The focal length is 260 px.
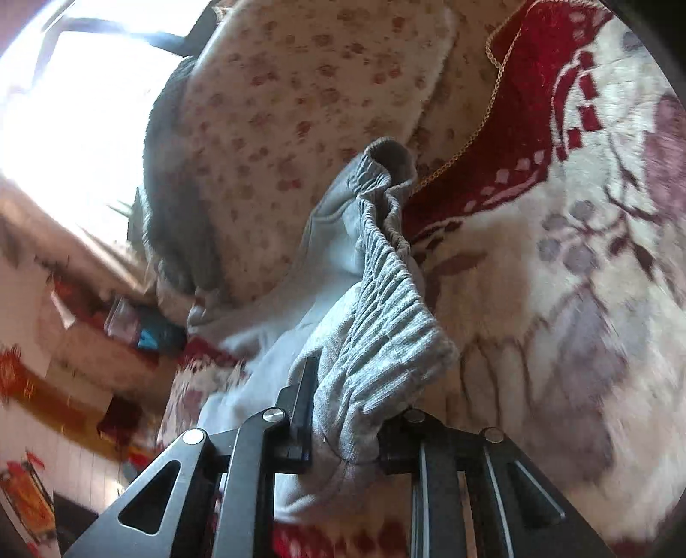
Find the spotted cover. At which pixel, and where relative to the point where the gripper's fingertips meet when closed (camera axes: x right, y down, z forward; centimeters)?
(301, 106), offset (-6.5, -35.6, 23.3)

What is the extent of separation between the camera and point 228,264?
24.50 inches

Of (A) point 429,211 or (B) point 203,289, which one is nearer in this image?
(A) point 429,211

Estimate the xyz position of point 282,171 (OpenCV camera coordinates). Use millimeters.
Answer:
(-100, -223, 431)

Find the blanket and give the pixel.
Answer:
[578, 258]

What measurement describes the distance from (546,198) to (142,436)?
6.479 ft

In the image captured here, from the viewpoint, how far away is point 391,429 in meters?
0.07

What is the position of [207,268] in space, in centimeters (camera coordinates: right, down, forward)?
(-33.8, -6.8, 62.0)

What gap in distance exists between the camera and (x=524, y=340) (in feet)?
0.48

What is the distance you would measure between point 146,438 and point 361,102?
75.41 inches

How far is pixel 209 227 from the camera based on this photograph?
1.923 ft

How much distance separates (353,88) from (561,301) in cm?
39.7

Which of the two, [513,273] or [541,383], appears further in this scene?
[513,273]

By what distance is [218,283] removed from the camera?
2.113 feet

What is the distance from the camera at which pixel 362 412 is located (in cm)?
7.4

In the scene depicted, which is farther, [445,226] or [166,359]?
[166,359]

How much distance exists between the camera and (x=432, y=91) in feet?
0.85

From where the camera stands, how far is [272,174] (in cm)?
44.2

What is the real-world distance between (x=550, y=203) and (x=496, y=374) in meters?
0.16
